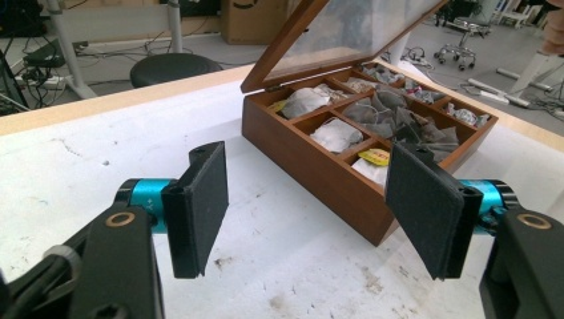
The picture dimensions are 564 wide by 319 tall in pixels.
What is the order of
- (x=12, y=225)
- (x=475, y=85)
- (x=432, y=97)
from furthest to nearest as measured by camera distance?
(x=475, y=85)
(x=432, y=97)
(x=12, y=225)

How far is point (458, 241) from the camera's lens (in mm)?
74

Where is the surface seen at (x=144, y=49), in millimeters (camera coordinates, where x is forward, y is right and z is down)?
(2211, -1062, -846)

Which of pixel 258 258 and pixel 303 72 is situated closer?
pixel 258 258

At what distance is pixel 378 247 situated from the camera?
0.245 meters

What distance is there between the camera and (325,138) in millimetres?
269

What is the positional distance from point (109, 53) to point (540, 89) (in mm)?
3461

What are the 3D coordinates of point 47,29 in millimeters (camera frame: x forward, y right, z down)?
(2077, -1702, -941)

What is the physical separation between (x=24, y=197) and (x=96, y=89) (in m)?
1.735

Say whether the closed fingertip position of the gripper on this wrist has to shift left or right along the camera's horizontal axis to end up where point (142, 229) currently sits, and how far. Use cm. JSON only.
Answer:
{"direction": "left", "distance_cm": 4.1}

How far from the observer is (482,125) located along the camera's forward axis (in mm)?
353

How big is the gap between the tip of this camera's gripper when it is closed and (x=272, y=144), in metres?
0.193

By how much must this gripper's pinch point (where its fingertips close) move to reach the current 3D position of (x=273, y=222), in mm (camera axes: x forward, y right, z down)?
(139, -17, 53)

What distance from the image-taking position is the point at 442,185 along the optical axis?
7.8cm

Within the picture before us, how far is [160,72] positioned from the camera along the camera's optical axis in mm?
950

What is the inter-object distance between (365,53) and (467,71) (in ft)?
9.212

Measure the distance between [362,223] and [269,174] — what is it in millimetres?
104

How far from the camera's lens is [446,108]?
37.5 cm

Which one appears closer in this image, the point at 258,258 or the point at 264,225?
the point at 258,258

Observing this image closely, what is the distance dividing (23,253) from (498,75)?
3.419m

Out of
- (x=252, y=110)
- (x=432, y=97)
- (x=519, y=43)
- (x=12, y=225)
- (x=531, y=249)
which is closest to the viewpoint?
(x=531, y=249)

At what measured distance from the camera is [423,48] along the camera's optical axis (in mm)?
2971

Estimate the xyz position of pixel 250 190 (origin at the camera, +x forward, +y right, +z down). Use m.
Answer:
(0.277, -0.030, 0.030)

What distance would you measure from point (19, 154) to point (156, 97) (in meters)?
0.171

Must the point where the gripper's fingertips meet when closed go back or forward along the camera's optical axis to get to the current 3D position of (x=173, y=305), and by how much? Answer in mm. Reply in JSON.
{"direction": "forward", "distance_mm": 77}

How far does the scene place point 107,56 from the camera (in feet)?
6.651

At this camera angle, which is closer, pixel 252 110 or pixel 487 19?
pixel 252 110
